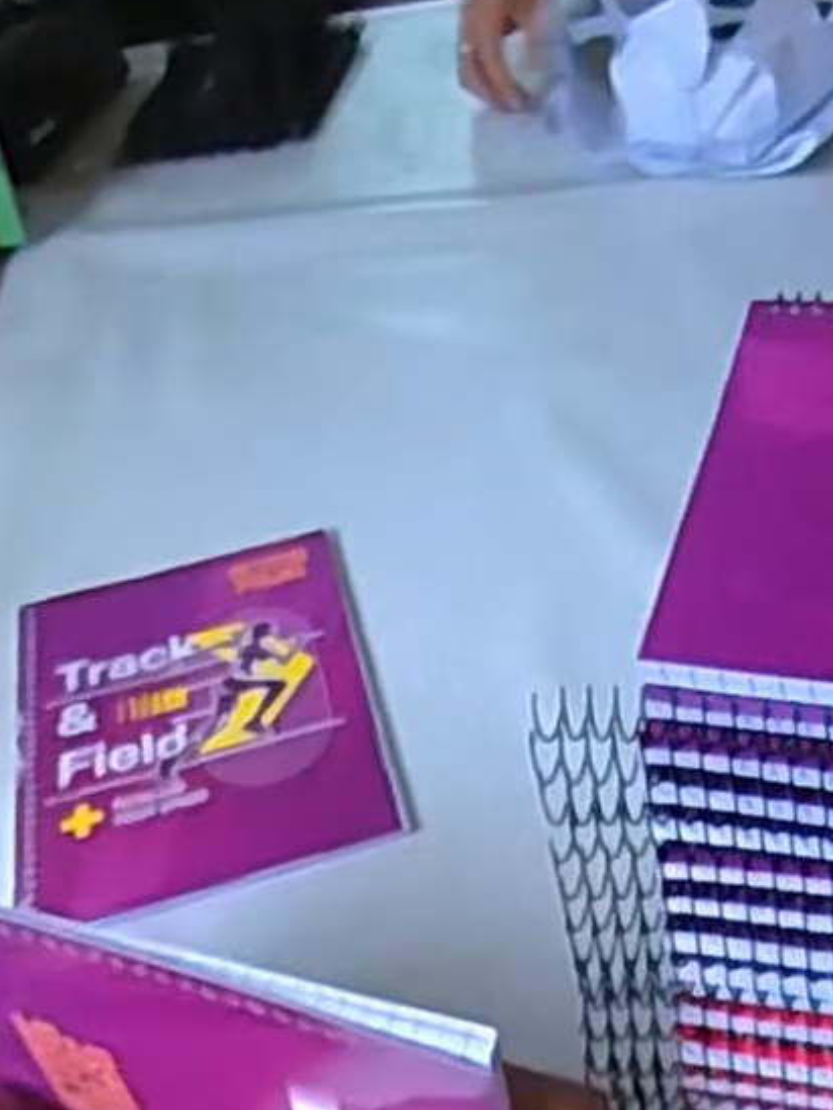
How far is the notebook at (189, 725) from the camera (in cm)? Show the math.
Opposite edges: (15, 781), (376, 684)
Actual span ≈ 15.8 cm
Span in the image = √((376 - 15)² + (781 - 684)²) = 374 px
Focal length ≈ 1430 px
Depth = focal length · actual span / span in the image = 1430 · 15.8 / 374 = 60.4 cm
